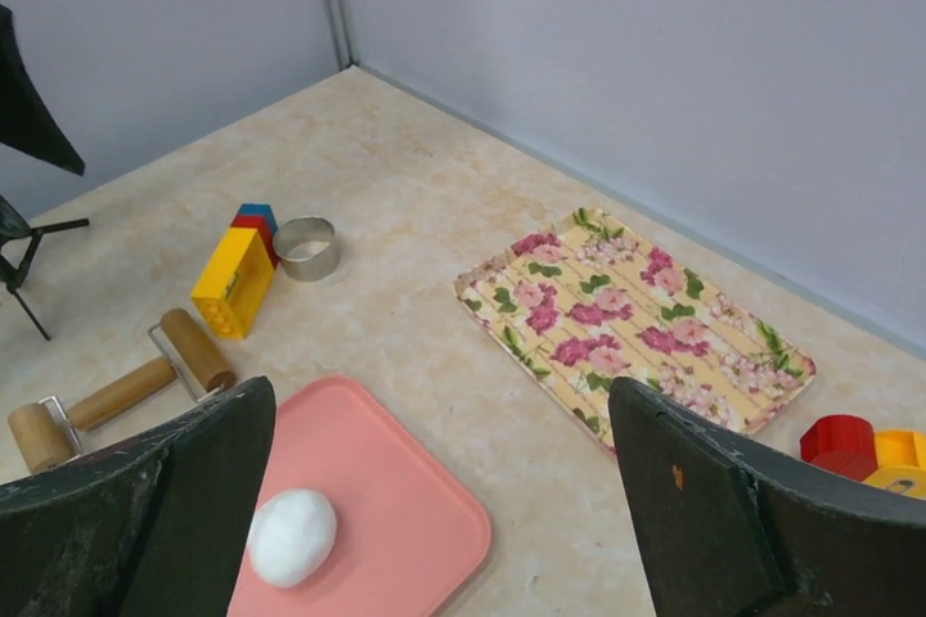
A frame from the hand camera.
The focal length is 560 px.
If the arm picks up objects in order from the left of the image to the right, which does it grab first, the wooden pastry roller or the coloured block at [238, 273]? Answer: the wooden pastry roller
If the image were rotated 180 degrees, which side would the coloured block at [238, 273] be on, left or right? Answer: right
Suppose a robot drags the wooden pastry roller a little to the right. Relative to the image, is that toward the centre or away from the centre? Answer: toward the centre
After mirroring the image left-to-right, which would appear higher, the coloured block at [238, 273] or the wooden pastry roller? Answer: the coloured block
